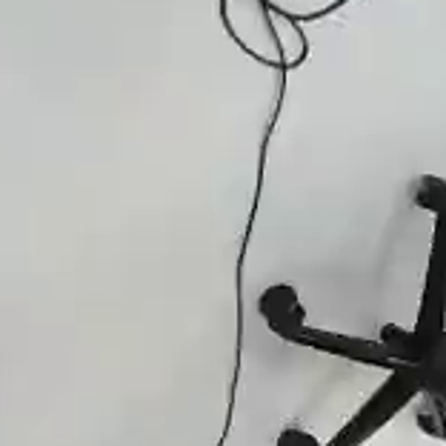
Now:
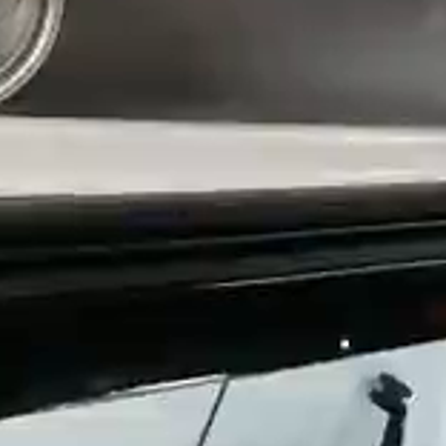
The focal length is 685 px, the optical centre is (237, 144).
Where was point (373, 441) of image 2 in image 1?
[423, 243]
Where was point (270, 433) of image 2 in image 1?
[313, 242]
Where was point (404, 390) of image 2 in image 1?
out of view
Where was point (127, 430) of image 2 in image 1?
[160, 249]
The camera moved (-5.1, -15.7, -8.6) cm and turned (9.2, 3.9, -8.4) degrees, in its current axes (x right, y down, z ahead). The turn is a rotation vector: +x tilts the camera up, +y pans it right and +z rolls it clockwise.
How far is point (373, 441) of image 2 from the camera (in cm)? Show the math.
Match in image 1: (423, 243)
Lens distortion: small
Corrected for the turn = (423, 243) rotated by (-9.2, -3.9, 8.4) degrees = (355, 380)
Disparity in y = 380 - 441 = -61 px
Pixels from centre = 380 - 144 = 236 px
Depth = (focal length * move down - pixels from centre * move ahead) / disparity = (685 * (-15.7) - 236 * (-8.6)) / (-61) = (-10754.5 - (-2029.6)) / (-61) = -8724.9 / (-61) = 143.0 cm
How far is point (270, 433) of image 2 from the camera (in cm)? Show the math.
Match in image 1: (313, 242)
Lens distortion: small
Corrected for the turn = (313, 242) rotated by (-9.2, -3.9, 8.4) degrees = (244, 364)
Disparity in y = 364 - 433 = -69 px
Pixels from centre = 364 - 144 = 220 px
Depth = (focal length * move down - pixels from centre * move ahead) / disparity = (685 * (-15.7) - 220 * (-8.6)) / (-69) = (-10754.5 - (-1892)) / (-69) = -8862.5 / (-69) = 128.4 cm
